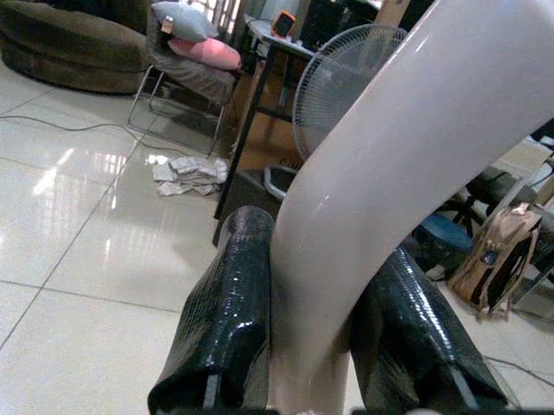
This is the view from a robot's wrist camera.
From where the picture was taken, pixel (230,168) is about 1.241m away.
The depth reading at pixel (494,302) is 1.371m.
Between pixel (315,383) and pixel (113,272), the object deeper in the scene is pixel (113,272).
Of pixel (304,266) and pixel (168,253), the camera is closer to pixel (304,266).
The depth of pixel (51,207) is 1.059m.
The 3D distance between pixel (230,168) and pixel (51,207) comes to 0.567m.
